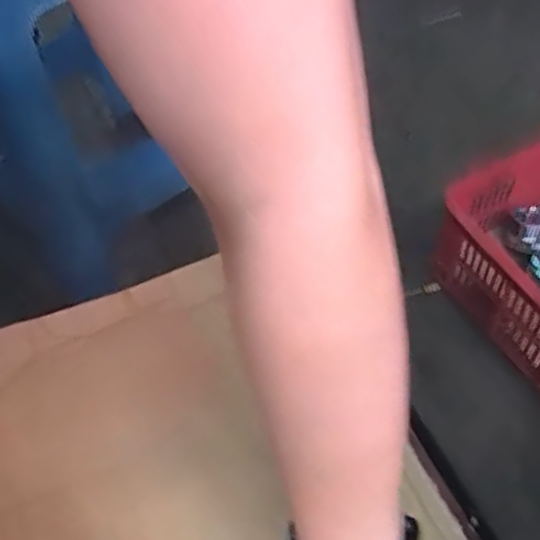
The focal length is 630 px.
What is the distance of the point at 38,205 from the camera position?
86.8 centimetres

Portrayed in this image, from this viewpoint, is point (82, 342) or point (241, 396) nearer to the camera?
point (241, 396)

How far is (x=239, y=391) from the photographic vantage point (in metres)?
0.57

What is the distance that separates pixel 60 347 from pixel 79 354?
0.02 m

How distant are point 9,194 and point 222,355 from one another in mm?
433

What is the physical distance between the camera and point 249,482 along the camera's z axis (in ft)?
1.71

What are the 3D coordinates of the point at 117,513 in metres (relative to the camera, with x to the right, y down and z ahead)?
(-0.133, 0.212, 0.529)

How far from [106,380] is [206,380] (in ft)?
0.33

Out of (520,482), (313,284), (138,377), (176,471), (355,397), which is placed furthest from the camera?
(520,482)

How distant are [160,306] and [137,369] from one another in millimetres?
70

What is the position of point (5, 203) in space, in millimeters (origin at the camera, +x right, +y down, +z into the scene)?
(-346, -82, 863)

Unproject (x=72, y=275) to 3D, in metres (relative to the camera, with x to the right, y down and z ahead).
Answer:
(-0.269, 0.011, 0.878)

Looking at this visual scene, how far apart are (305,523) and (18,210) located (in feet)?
2.31

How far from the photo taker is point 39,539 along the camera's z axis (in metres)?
0.52

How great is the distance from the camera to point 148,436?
570 millimetres

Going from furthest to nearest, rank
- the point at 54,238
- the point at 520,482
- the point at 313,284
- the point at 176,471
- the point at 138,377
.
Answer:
the point at 54,238 → the point at 520,482 → the point at 138,377 → the point at 176,471 → the point at 313,284

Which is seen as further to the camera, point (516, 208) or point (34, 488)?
point (516, 208)

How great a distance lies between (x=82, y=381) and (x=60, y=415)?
0.04 metres

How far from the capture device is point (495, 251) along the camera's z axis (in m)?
0.79

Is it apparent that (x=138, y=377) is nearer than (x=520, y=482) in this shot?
Yes

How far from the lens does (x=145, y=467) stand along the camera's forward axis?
1.814ft

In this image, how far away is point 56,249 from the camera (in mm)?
879

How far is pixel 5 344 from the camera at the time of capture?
24.53 inches
